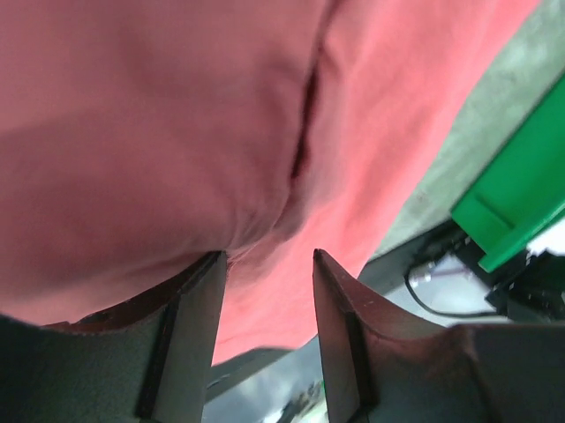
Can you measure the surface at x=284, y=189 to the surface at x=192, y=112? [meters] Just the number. 0.054
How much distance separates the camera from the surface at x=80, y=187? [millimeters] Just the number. 90
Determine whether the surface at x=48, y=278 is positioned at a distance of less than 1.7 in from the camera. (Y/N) N
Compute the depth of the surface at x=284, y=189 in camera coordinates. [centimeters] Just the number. 14.1
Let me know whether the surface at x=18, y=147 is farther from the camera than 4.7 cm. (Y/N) Y
